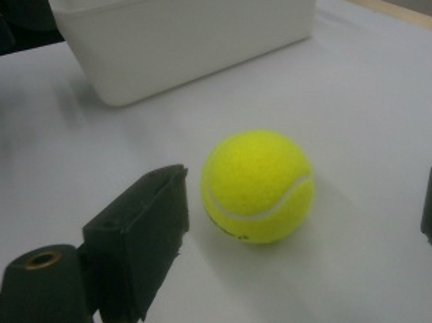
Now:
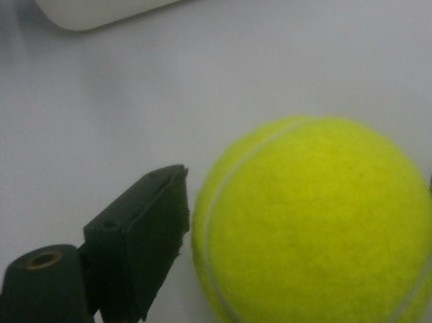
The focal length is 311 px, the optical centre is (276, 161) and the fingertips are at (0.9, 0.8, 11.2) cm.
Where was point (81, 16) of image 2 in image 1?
[122, 95]
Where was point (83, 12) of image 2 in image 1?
[125, 94]
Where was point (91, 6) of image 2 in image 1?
[130, 91]
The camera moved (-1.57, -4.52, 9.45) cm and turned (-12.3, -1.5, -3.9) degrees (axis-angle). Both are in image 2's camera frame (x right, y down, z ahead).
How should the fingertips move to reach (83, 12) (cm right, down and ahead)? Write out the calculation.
Same point in image 1: (125, 94)
Lens distortion: small
Corrected for the turn = (125, 94) rotated by (12.3, 1.5, 3.9) degrees = (131, 10)
Parallax in x = 131 - 83 = 48 px
Pixels from centre = 131 - 276 = -145 px
Depth = (focal length * move right - pixels from centre * move ahead) / parallax = (311 * (-1.57) - (-145) * 9.45) / 48 = (-488.27 - (-1370.25)) / 48 = 881.98 / 48 = 18.4 cm
Right of the camera ≈ -11.6 cm
Down from the camera ≈ -9.0 cm
From the fingertips = (right, down, depth) - fingertips = (-11.6, -9.0, 18.4) - (0.9, 0.8, 11.2) = (-12.5, -9.8, 7.2) cm
If I closed now, would that point be between the fingertips? no
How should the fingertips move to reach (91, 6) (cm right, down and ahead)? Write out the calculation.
Same point in image 1: (130, 91)
Lens distortion: small
Corrected for the turn = (130, 91) rotated by (12.3, 1.5, 3.9) degrees = (137, 7)
Parallax in x = 137 - 91 = 46 px
Pixels from centre = 137 - 276 = -139 px
Depth = (focal length * move right - pixels from centre * move ahead) / parallax = (311 * (-1.57) - (-139) * 9.45) / 46 = (-488.27 - (-1313.55)) / 46 = 825.28 / 46 = 17.9 cm
Right of the camera ≈ -10.8 cm
Down from the camera ≈ -9.1 cm
From the fingertips = (right, down, depth) - fingertips = (-10.8, -9.1, 17.9) - (0.9, 0.8, 11.2) = (-11.7, -9.9, 6.7) cm
If I closed now, would that point be between the fingertips? no
